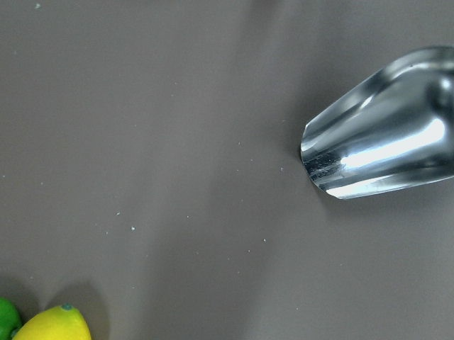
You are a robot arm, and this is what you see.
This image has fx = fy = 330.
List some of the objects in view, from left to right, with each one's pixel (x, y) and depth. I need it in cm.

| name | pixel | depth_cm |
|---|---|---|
| green lime | [10, 321] | 27.7 |
| yellow lemon | [65, 321] | 26.2 |
| metal scoop | [394, 130] | 26.1 |

